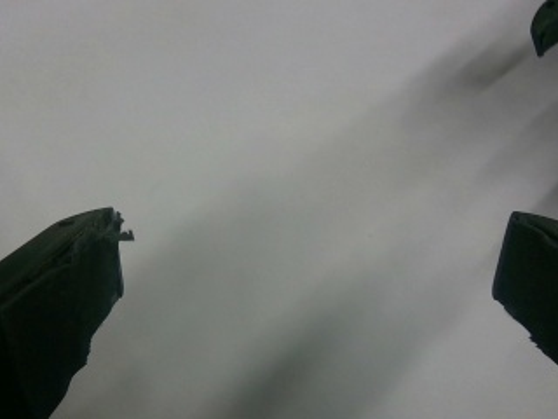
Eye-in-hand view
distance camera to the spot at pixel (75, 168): 20.2 centimetres.
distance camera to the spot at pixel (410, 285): 17.4 centimetres.
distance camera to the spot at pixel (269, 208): 19.0 centimetres.
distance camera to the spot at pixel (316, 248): 18.1 centimetres.
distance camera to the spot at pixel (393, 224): 18.6 centimetres.
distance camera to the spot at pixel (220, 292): 17.3 centimetres.
